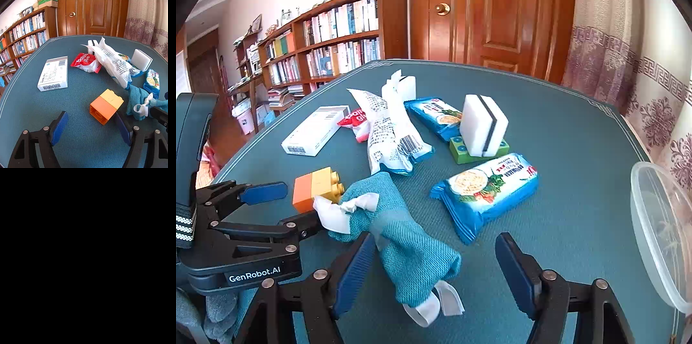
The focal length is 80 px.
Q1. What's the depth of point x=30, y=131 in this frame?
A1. 9.8 centimetres

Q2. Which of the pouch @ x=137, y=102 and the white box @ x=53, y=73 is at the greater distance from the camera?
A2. the white box

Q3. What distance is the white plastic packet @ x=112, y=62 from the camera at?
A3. 14.5 centimetres

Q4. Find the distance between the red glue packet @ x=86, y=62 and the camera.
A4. 18.1 centimetres

